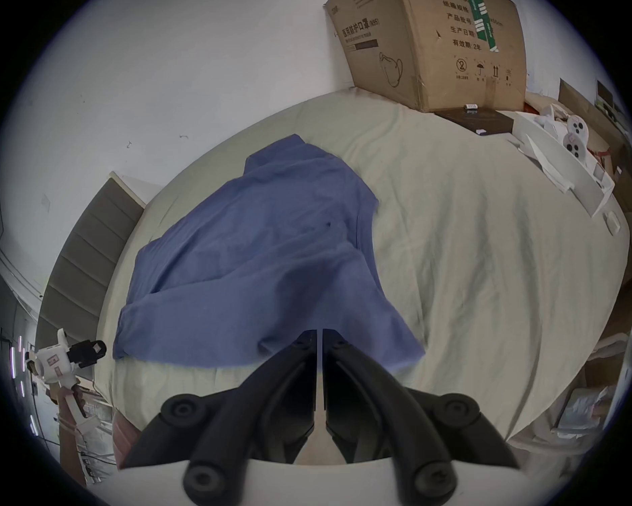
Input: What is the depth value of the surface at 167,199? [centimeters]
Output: 67.1cm.
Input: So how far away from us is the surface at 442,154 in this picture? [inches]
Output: 9.7in.
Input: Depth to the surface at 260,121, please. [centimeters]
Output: 75.8cm.
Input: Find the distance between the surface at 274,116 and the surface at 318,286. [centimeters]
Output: 86.7cm.
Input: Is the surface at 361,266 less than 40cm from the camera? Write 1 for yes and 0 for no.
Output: 1
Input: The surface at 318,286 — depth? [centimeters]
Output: 18.4cm.
